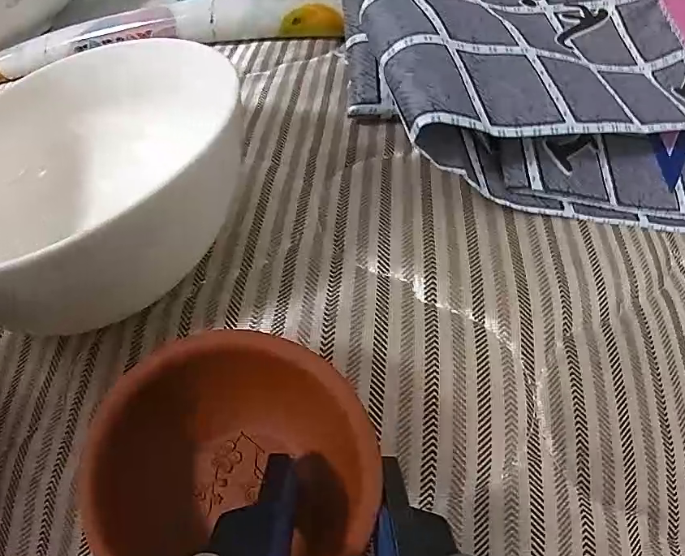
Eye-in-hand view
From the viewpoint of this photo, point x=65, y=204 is 17.6 cm away.
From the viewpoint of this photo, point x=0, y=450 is 13.2 cm away.
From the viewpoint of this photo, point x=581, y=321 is 15.9 cm away.
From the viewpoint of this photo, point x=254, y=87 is 25.1 cm away.
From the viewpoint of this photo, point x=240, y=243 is 18.2 cm away.
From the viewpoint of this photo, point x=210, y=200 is 13.5 cm away.
